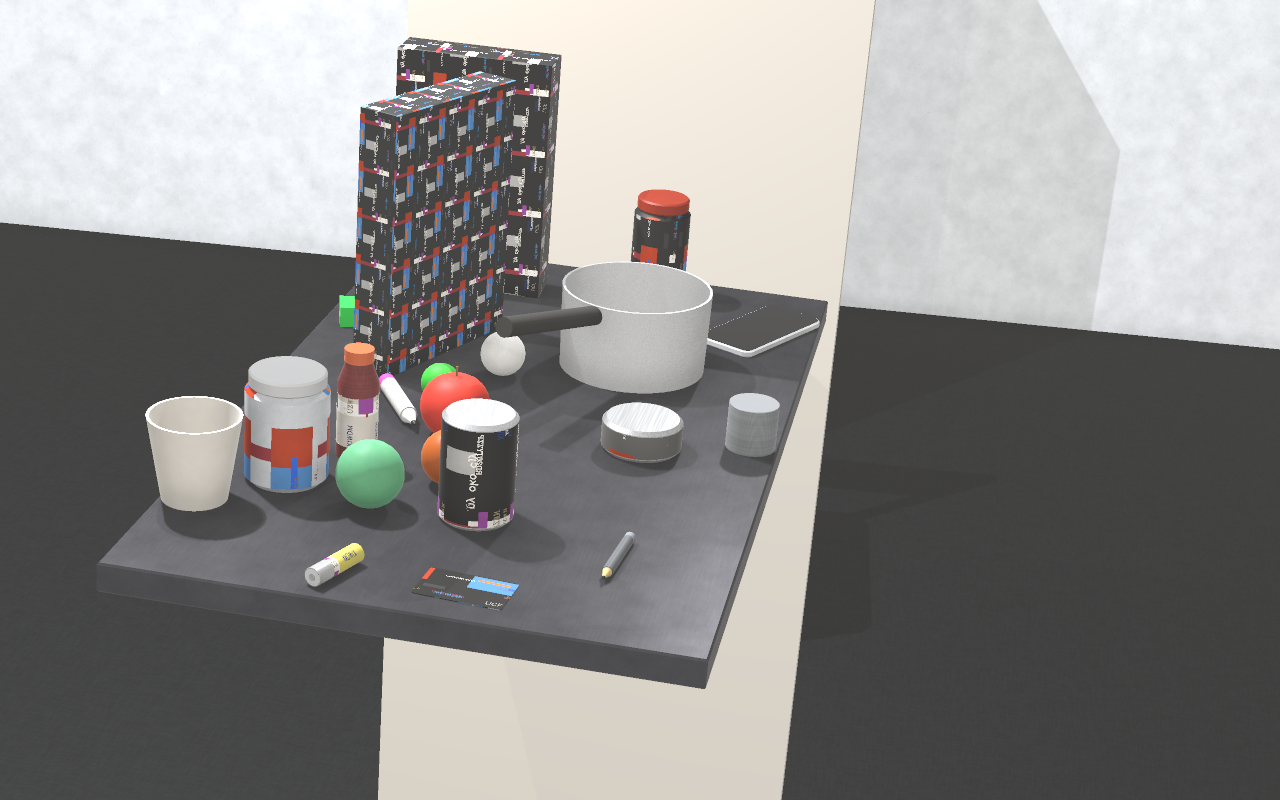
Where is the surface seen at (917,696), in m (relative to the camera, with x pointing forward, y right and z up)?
(3.844, 0.466, -0.498)

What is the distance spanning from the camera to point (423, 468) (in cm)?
226.7

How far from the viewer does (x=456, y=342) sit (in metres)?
2.618

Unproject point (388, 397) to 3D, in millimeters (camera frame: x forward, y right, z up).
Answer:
(2448, -269, 3)

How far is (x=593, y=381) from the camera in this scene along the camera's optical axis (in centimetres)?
254.5

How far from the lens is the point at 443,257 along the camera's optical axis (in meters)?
2.550

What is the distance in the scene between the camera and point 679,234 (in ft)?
9.117

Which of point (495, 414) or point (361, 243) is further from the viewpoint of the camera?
point (361, 243)

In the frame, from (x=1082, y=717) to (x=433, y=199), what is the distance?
5.895 feet

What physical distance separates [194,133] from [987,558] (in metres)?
2.311

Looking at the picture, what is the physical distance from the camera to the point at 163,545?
211.4 cm

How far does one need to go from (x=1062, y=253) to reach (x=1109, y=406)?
52.6cm

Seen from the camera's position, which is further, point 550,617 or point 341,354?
point 341,354

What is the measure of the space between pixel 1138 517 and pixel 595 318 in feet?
7.700

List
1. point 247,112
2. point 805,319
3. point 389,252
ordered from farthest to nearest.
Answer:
1. point 247,112
2. point 805,319
3. point 389,252

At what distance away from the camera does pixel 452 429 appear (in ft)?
7.070

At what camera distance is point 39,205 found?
18.522 ft
